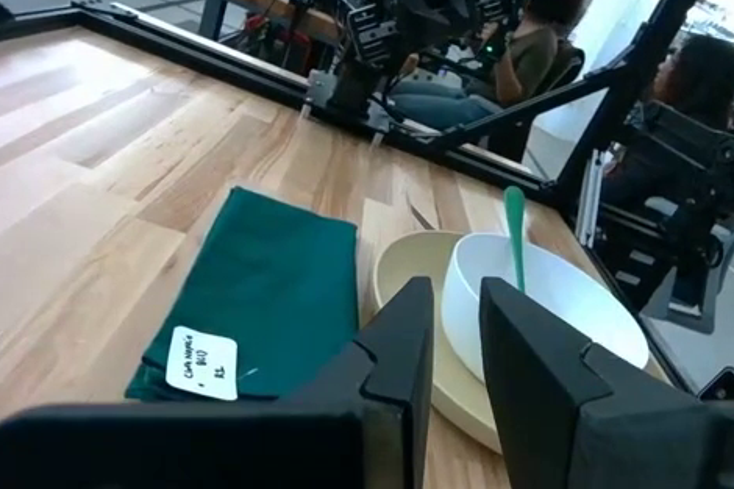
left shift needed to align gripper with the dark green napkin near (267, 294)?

Yes.

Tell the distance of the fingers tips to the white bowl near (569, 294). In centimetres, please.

It measures 35.6 cm.

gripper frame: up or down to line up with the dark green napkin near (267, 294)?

Move the gripper down.

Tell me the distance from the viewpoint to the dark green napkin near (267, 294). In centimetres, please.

34.1 cm or so.

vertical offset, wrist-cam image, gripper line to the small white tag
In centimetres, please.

Shift 10.5 cm down to line up.

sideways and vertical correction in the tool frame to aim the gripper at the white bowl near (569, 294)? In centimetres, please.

It's 12.0 cm right and 16.0 cm down in the gripper's frame.

